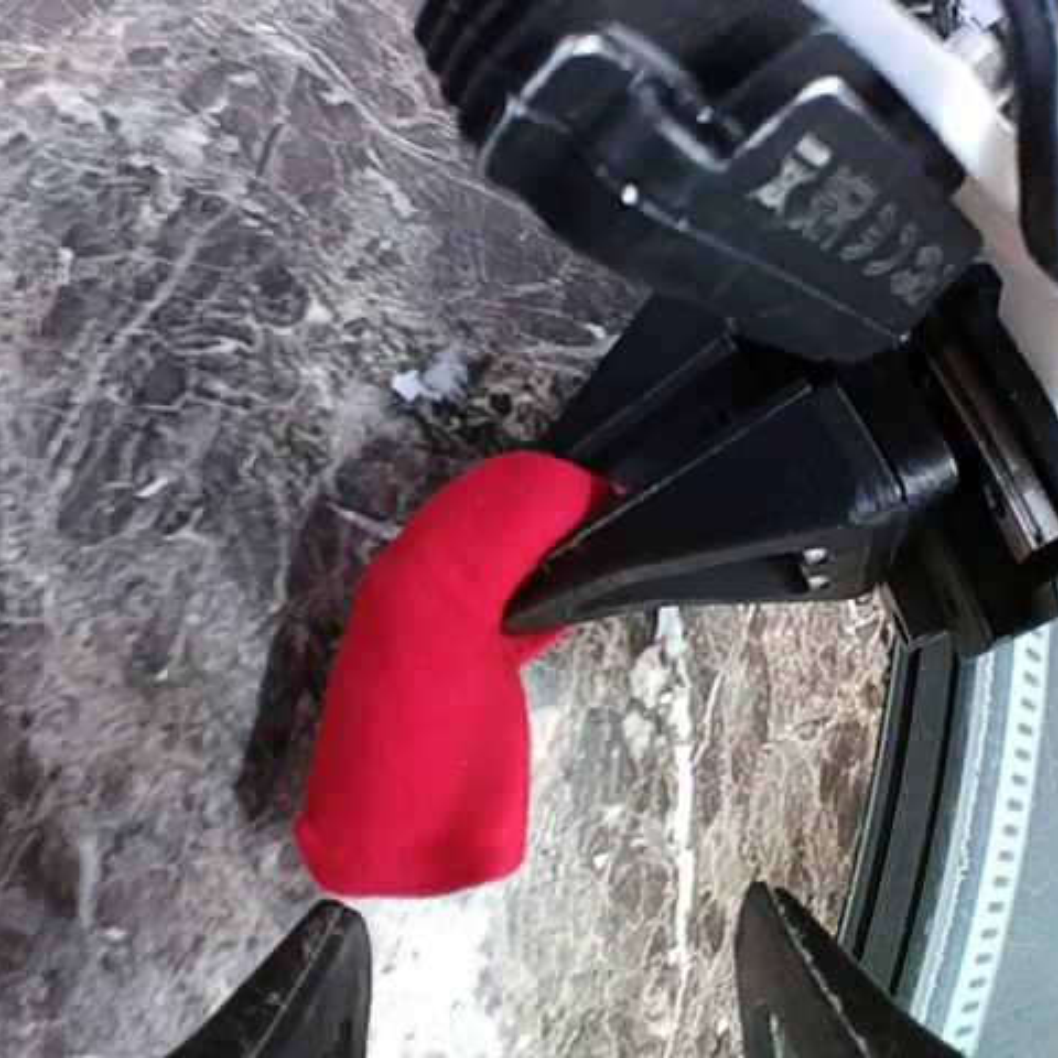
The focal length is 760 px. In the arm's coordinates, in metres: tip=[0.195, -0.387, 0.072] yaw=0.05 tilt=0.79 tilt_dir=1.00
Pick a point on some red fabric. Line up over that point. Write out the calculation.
Red fabric: pixel (419, 772)
Spot straight below the gripper: (463, 884)
Offset right in the image ≈ -0.007 m
Offset up in the image ≈ 0.020 m
Image right, in the arm's axes = (cos(yaw), sin(yaw)) = (cos(0.05), sin(0.05)) = (0.999, 0.050)
Image up, in the arm's axes = (-sin(yaw), cos(yaw)) = (-0.050, 0.999)
Move = offset right × image right + offset up × image up = -0.007 × (0.999, 0.050) + 0.020 × (-0.050, 0.999) = (-0.008, 0.020) m
New position = tip + move = (0.195, -0.387) + (-0.008, 0.020) = (0.187, -0.367) m
Distance to move = √((-0.008)² + 0.020²) = 0.022 m
Lined up to begin with (within 0.02 m)? 0.022 ≥ 0.02, so no
